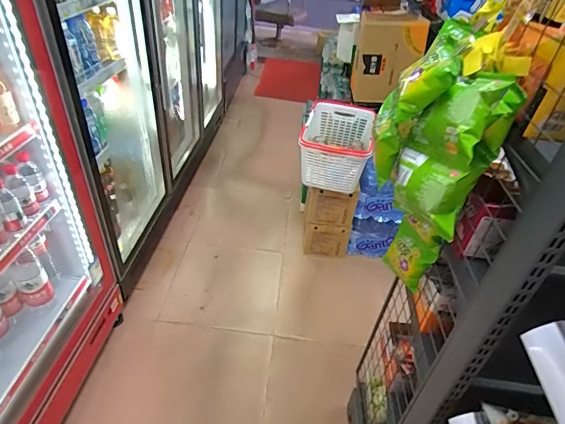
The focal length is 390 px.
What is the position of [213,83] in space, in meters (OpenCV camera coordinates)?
(-0.490, -0.915, 2.763)

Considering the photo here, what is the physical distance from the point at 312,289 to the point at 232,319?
39.8 centimetres

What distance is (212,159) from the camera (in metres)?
2.575

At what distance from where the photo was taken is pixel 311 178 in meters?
1.742

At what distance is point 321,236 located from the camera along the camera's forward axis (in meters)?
1.924

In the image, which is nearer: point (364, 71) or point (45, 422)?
point (45, 422)

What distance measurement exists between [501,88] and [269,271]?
1.502 metres

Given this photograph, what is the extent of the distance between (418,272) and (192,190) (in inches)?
68.69

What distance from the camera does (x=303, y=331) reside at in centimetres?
165.4

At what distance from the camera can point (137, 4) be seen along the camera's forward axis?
170.1 centimetres

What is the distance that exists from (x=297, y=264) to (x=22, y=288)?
1154 mm

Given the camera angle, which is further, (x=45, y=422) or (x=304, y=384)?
(x=304, y=384)

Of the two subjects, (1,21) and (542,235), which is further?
(1,21)

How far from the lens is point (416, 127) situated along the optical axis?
0.587 metres

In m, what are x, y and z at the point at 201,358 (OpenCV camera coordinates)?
(-0.314, 0.570, 1.515)

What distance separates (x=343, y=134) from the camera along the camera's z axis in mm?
1948

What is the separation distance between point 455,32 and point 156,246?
163.0cm

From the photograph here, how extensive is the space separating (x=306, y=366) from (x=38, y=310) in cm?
98.9

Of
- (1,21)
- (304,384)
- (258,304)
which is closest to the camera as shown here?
(1,21)

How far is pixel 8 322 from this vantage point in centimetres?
119.9

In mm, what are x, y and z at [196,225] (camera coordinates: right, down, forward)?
(-465, 75, 2087)

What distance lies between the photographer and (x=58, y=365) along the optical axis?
1.210 m

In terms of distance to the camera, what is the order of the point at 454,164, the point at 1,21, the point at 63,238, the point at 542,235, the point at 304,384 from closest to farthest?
1. the point at 542,235
2. the point at 454,164
3. the point at 1,21
4. the point at 63,238
5. the point at 304,384
